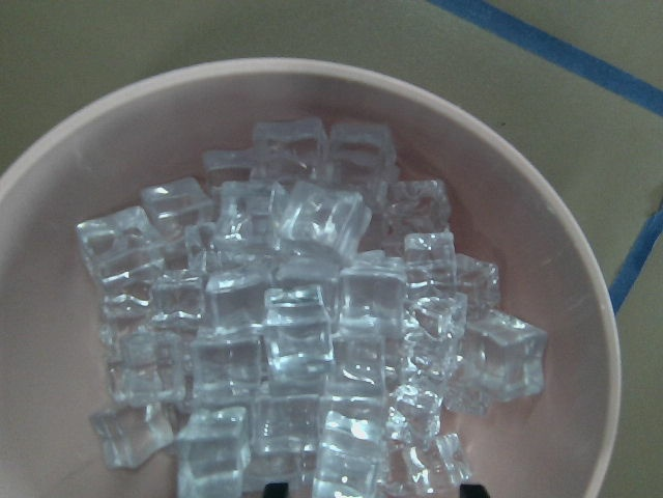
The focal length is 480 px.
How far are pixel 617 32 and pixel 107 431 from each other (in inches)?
10.89

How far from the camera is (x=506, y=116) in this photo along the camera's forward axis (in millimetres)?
219

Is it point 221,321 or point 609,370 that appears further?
point 221,321

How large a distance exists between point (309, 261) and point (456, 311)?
5.9 cm

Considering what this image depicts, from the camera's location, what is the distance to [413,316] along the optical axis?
0.178m

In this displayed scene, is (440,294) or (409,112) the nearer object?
(409,112)

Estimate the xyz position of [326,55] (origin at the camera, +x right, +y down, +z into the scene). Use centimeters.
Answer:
(-0.3, -8.5, 21.2)

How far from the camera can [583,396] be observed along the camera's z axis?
151 millimetres

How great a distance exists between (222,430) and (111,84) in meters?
0.156

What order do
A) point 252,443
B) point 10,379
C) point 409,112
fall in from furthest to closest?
point 252,443 → point 10,379 → point 409,112

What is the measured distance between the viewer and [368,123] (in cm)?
15.5

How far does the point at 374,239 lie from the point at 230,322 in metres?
0.061

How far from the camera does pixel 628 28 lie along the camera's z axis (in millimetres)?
212

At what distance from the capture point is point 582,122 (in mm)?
219

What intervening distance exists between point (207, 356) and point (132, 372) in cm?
3.6

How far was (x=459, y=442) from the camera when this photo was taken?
198mm

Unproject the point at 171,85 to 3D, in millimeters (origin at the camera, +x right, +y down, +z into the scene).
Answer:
(-41, -41, 122)

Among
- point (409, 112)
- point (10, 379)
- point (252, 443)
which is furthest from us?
point (252, 443)

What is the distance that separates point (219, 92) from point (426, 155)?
0.229 feet

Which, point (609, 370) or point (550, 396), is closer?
point (609, 370)

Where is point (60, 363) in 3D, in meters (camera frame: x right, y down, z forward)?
(-0.103, 0.044, 0.182)

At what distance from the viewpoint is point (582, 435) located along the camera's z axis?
0.152 metres

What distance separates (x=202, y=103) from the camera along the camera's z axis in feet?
0.448
